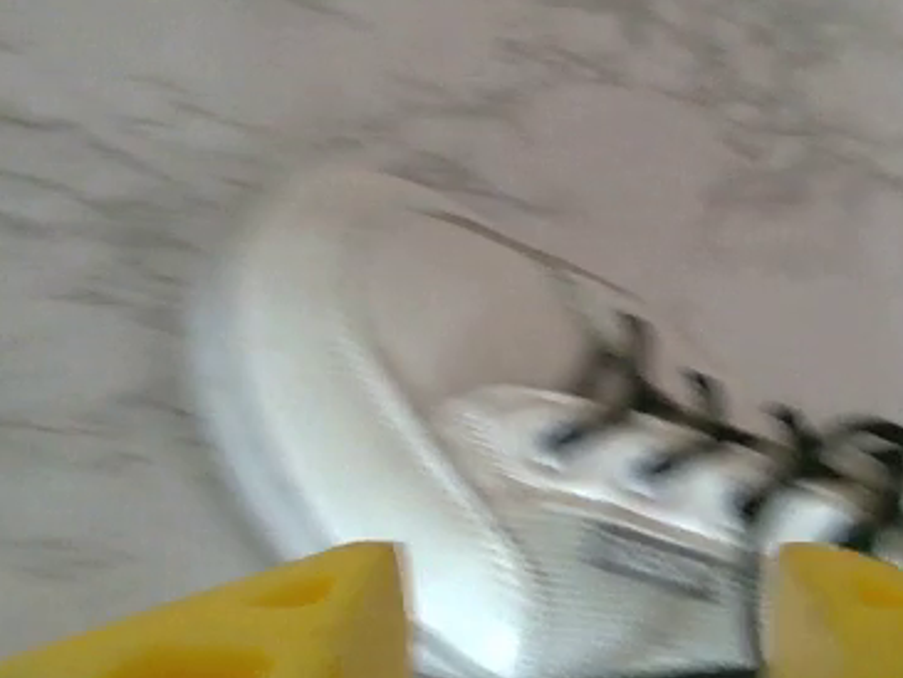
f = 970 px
How far back from the lens is the shoe? Tell me briefly.
Answer:
The range from the camera to the shoe is 0.189 m.
hmm, the shoe... left of my hand or right? Tell me briefly.
Answer:
To reach the shoe, the hand has to go left.
